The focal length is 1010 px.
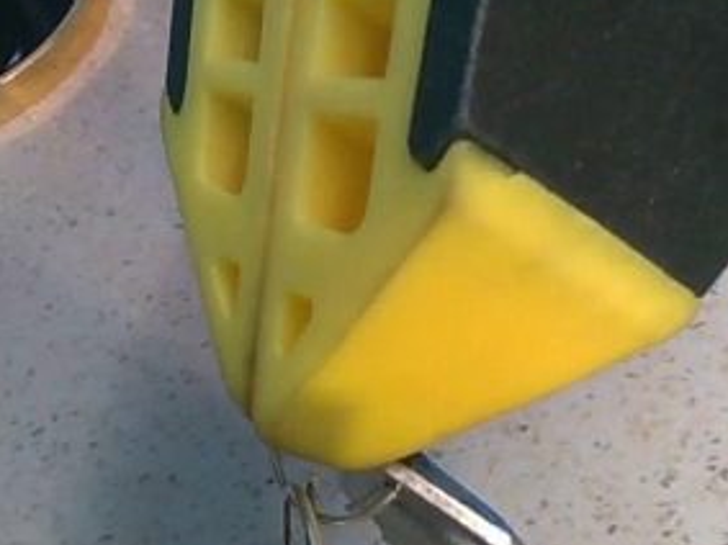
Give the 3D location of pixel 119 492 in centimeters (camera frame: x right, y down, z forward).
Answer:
(-8.2, 7.3, 33.2)

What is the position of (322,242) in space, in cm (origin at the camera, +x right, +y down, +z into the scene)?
(-0.4, -0.3, 8.7)

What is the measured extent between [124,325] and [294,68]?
301mm

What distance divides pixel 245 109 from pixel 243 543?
230 millimetres

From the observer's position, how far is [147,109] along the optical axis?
17.87 inches

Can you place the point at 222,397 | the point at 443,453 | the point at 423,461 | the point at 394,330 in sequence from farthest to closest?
the point at 222,397 > the point at 443,453 > the point at 423,461 > the point at 394,330

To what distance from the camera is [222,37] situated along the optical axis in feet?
0.338

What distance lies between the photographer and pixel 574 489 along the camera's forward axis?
289mm

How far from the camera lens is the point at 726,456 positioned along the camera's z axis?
11.11 inches

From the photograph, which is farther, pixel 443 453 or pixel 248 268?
pixel 443 453

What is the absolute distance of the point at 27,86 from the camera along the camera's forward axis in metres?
0.474

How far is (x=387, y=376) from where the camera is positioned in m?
0.089

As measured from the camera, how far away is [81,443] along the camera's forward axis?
34.8cm

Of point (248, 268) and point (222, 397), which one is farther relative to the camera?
point (222, 397)

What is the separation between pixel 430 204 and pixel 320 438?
31 mm

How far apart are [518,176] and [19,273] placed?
368mm

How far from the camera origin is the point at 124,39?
49.3cm

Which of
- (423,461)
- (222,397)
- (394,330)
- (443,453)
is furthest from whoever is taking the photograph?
(222,397)

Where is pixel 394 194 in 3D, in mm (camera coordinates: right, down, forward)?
(2, -6, 79)

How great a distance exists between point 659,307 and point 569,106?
22mm

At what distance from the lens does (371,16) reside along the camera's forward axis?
0.282 feet

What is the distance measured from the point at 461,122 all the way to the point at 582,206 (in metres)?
0.015

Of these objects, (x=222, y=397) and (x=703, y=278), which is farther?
(x=222, y=397)
